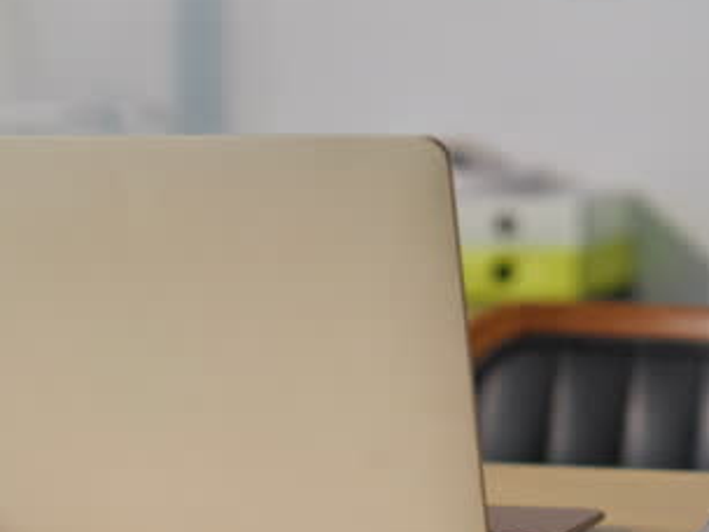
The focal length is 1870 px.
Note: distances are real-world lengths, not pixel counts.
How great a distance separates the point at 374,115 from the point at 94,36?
57 centimetres

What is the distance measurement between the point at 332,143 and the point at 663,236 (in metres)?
2.39

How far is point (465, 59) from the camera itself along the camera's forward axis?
3.28 meters

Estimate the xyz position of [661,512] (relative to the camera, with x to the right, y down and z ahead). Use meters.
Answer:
(0.19, 0.15, 1.16)

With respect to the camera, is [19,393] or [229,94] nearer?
[19,393]

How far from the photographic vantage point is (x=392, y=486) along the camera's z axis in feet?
2.97

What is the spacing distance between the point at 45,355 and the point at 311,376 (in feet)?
0.48

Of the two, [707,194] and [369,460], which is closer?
[369,460]

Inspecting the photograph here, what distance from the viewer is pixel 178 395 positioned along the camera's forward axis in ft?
3.07

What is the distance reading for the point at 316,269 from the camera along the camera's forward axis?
0.89 meters

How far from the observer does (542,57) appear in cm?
323

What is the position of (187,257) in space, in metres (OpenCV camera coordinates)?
(-0.08, 0.00, 0.91)

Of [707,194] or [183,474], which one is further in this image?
[707,194]

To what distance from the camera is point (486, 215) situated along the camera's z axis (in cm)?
294

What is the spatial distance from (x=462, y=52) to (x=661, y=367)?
5.84 feet

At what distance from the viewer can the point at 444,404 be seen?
2.88 feet

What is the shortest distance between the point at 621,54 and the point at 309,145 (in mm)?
2386

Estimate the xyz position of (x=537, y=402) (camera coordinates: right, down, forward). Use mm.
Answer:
(155, 115, 1581)

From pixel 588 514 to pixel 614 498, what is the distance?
0.41 feet

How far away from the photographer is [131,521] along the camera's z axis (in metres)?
0.97

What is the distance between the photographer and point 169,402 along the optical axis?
938 mm
